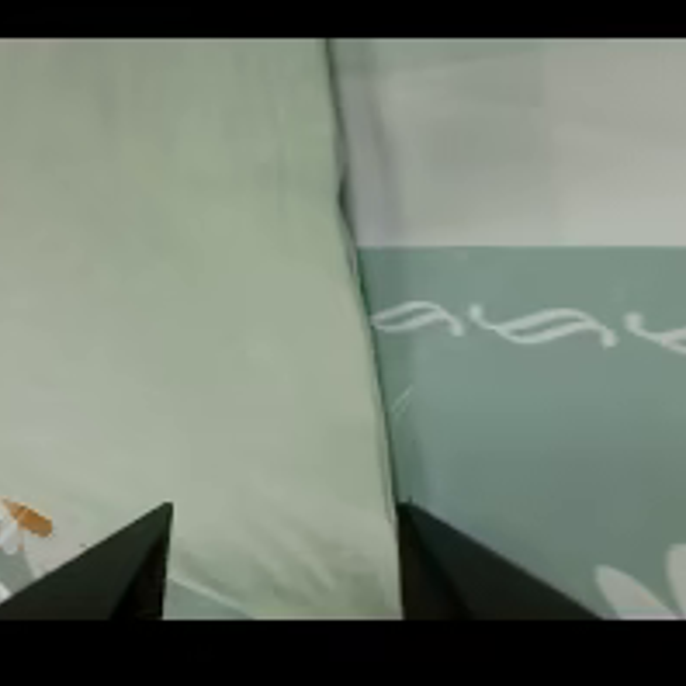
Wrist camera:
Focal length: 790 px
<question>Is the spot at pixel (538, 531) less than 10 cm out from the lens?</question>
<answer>nope</answer>
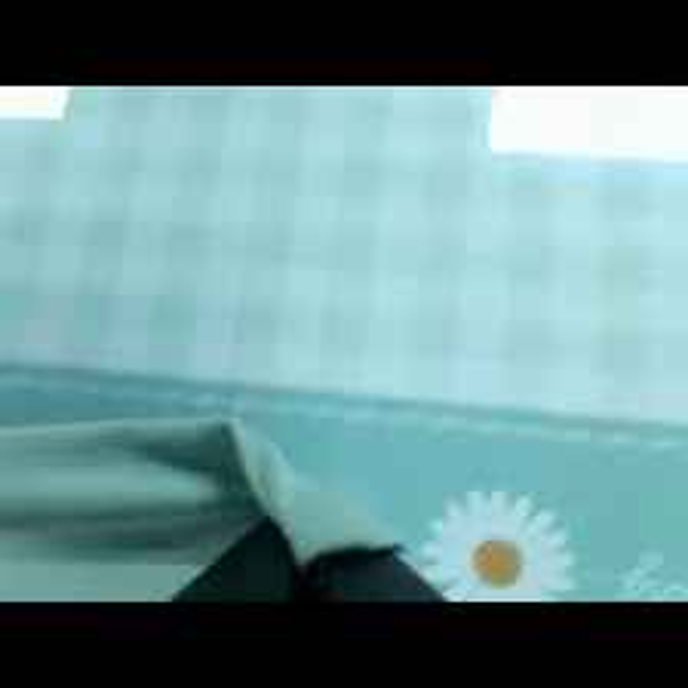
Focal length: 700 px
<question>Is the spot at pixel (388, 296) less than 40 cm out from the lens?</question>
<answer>nope</answer>
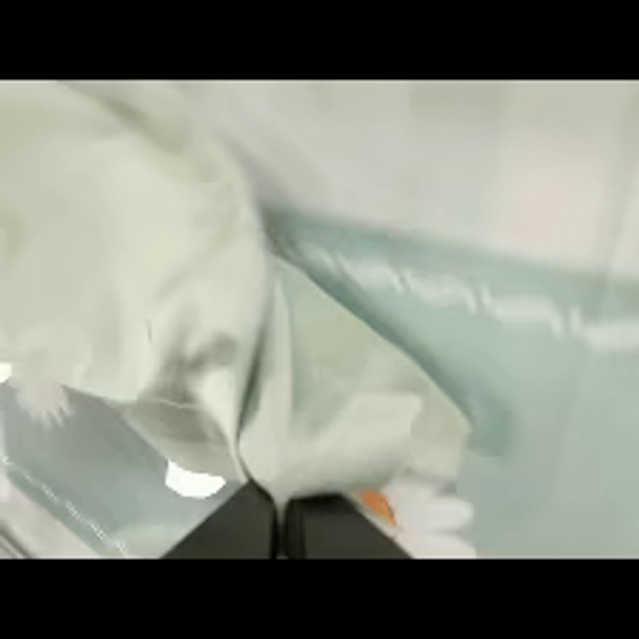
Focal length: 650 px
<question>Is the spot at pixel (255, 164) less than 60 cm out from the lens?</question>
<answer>yep</answer>
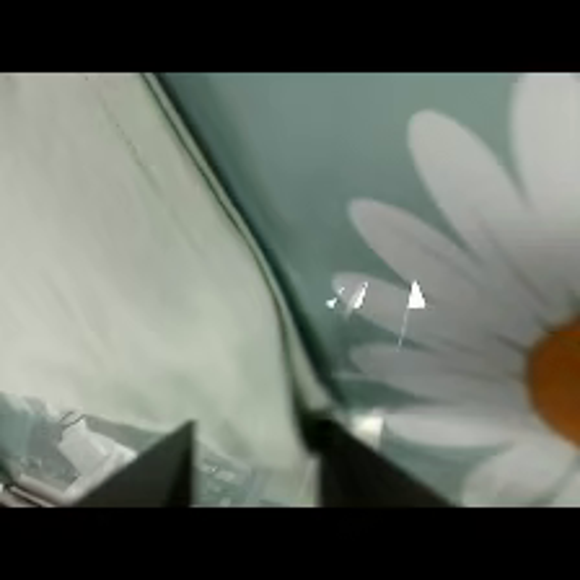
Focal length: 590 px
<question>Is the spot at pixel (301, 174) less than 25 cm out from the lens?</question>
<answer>yep</answer>
